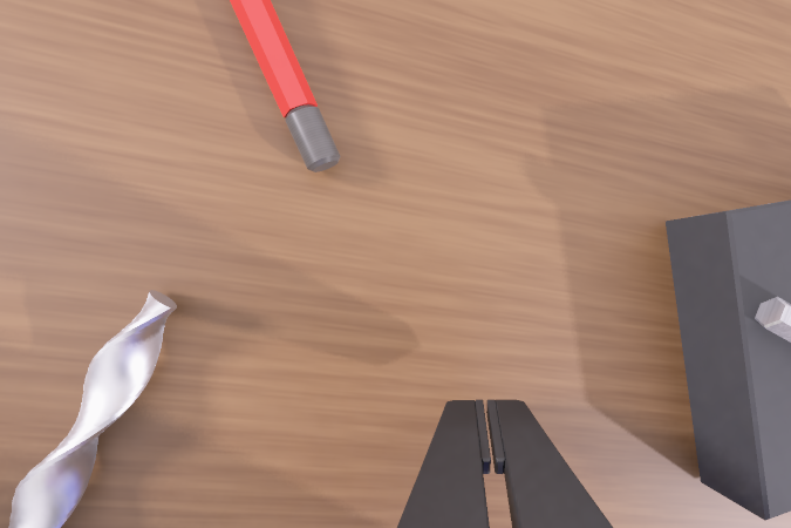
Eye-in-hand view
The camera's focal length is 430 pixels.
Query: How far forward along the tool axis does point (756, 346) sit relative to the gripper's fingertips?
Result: Something like 8 mm.
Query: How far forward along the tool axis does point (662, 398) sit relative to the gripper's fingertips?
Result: Something like 19 mm.
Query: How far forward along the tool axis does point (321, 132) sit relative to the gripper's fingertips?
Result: Something like 19 mm.
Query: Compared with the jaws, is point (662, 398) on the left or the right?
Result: Right, no doubt.
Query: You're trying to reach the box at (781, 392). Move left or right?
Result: Right, I think.
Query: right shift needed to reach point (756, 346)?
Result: yes
